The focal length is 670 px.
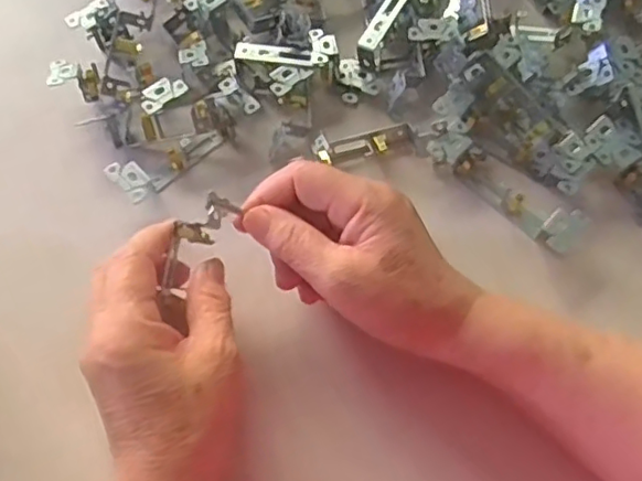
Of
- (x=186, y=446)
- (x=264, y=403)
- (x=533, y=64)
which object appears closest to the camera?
(x=186, y=446)

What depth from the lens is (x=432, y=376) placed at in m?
0.39

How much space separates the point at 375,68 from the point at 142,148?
171 millimetres

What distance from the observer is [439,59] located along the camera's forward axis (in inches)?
17.70

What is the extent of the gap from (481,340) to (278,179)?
13.7 centimetres

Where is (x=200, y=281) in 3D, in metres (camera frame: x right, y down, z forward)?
(-0.066, 0.023, 0.366)

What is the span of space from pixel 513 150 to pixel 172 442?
0.28 meters

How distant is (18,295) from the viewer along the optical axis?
42.1 cm

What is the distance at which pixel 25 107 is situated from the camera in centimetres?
47.1

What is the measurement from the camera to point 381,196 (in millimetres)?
346

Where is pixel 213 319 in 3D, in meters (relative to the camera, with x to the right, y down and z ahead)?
(-0.057, 0.042, 0.352)

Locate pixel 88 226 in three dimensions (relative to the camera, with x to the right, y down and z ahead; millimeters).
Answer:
(-153, -9, 439)

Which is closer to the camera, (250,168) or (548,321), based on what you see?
(548,321)

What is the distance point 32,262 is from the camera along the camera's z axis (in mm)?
430

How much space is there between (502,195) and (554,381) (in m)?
0.14

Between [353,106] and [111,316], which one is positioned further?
[353,106]

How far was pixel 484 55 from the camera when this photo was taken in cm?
44.9

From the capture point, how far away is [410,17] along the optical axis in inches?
19.12

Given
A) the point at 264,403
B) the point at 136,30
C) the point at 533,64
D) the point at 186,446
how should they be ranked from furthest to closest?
the point at 136,30 → the point at 533,64 → the point at 264,403 → the point at 186,446

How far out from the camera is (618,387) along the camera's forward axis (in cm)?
32.8

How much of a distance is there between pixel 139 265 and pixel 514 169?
10.00 inches

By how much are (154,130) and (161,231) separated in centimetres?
10.7
